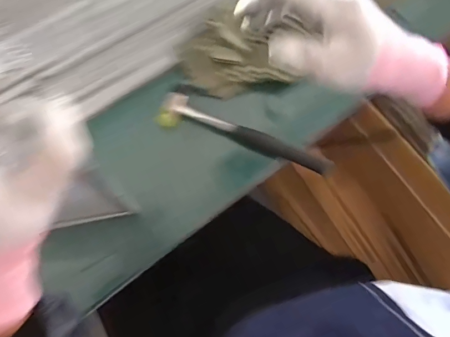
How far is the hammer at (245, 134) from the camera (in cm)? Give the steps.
Opposite edges: (160, 111), (332, 164)
Actual size parallel to the image plane: about 24.7 cm
Size in the image = sqrt((332 - 160)^2 + (164 - 111)^2) = 180 px
Focal length: about 360 px
Depth = focal length * actual size / size in the image = 360 * 24.7 / 180 = 49.4 cm
